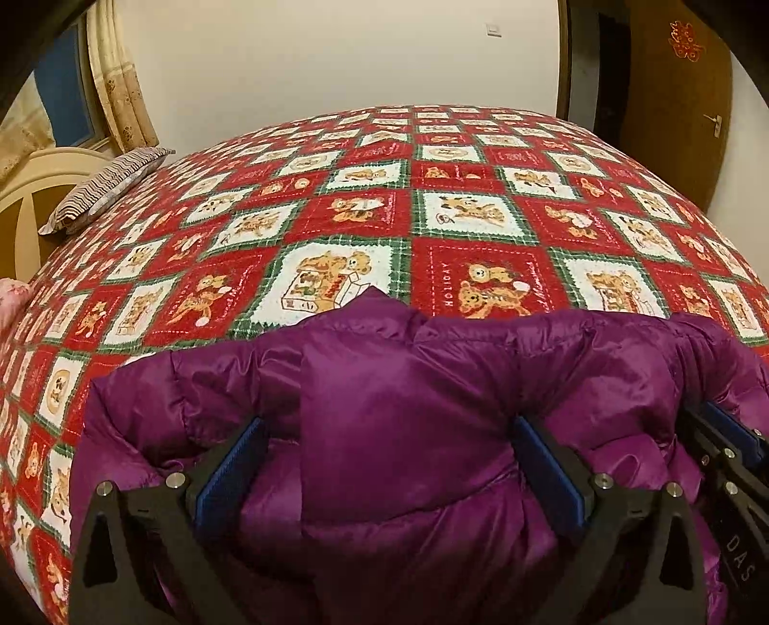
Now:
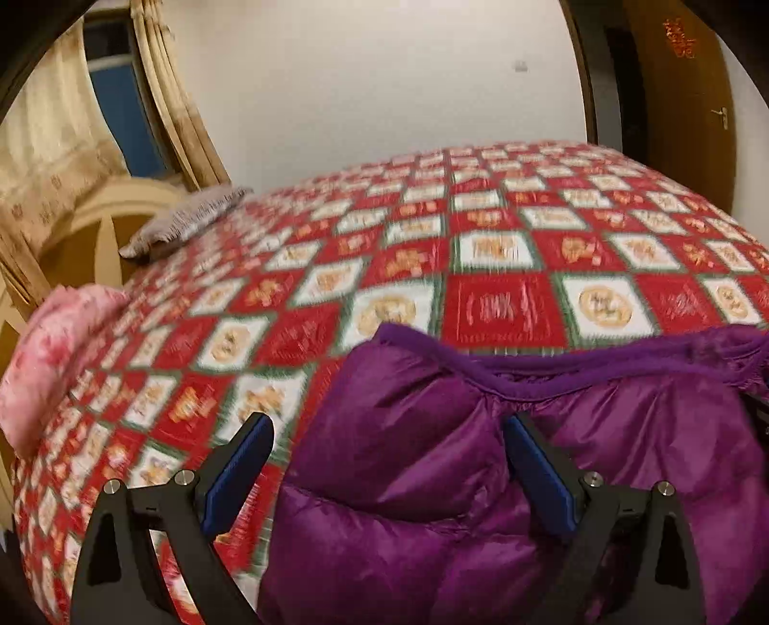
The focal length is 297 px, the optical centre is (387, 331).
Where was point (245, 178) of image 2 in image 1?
[173, 136]
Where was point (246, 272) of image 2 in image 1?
[95, 281]
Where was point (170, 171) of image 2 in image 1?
[97, 134]
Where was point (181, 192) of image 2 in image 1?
[105, 155]
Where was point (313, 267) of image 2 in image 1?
[137, 283]
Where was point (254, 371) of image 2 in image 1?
[60, 443]
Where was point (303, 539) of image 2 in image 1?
on the gripper
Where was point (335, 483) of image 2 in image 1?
moved
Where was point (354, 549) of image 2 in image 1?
on the gripper
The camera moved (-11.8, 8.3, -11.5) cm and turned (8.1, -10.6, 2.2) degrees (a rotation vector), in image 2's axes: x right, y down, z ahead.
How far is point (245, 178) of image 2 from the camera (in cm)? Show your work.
In image 1: (173, 136)
Lens distortion: too large to triangulate
Depth ≈ 180.5 cm
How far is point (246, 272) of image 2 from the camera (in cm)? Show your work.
In image 1: (95, 281)
Lens distortion: too large to triangulate
Depth ≈ 43.8 cm
